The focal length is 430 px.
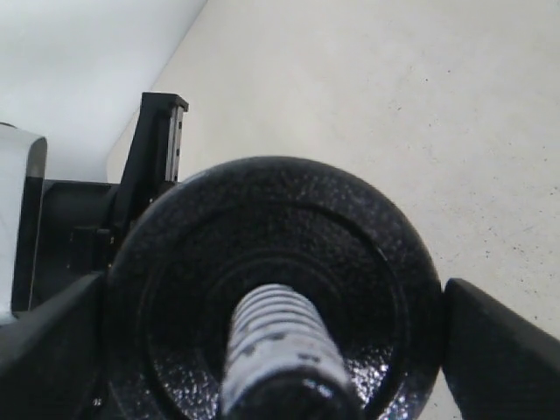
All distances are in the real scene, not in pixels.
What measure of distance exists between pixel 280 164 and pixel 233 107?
49.0cm

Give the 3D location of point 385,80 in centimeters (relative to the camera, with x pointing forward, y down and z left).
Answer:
(38.3, -9.9, -9.4)

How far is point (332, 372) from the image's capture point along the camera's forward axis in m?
0.068

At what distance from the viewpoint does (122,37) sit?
2.425ft

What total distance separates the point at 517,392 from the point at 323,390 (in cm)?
4.0

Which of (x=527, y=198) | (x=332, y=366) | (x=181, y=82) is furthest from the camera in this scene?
(x=181, y=82)

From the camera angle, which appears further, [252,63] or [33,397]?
[252,63]

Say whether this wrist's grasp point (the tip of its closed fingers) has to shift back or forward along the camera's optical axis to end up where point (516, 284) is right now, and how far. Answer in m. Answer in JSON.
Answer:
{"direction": "forward", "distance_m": 0.127}

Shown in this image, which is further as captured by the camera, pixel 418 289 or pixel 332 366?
pixel 418 289

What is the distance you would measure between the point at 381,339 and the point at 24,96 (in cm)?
80.2

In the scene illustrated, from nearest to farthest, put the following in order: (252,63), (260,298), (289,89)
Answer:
(260,298), (289,89), (252,63)

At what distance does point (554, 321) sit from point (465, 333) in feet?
0.557

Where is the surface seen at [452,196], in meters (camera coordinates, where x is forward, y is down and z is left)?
(0.296, 0.002, -0.118)

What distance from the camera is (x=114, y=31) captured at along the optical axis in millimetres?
724

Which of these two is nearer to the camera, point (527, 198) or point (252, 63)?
point (527, 198)

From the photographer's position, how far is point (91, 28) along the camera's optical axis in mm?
703

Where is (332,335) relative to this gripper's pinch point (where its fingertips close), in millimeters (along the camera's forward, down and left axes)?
(-17, 2, -13)

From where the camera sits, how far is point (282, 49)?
1.748 feet

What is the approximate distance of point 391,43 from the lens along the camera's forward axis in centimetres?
39.4

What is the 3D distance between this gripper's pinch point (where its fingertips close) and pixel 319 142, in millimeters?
312

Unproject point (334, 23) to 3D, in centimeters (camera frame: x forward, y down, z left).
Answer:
(47.1, -18.5, -6.0)

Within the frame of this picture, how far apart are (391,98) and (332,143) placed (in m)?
0.068

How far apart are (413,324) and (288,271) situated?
3.2 centimetres

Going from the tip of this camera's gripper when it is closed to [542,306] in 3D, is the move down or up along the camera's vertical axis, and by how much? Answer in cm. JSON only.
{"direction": "down", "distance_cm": 2.9}

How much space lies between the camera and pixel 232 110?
1.886ft

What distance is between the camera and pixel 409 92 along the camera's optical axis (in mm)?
357

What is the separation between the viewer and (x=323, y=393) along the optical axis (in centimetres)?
6.5
